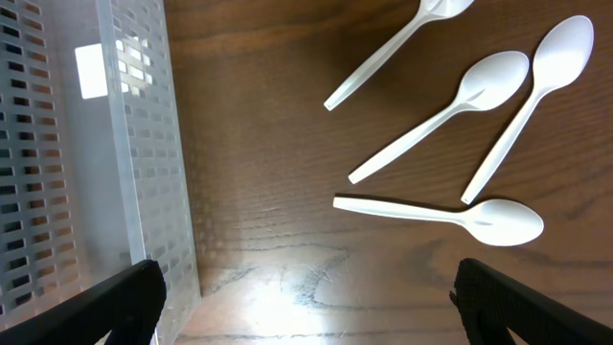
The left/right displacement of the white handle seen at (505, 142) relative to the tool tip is 0.16m right.
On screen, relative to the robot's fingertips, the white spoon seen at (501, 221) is higher.
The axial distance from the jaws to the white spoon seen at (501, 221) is 0.14m.
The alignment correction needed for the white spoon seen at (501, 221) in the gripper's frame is 0.16m right and 0.07m down.
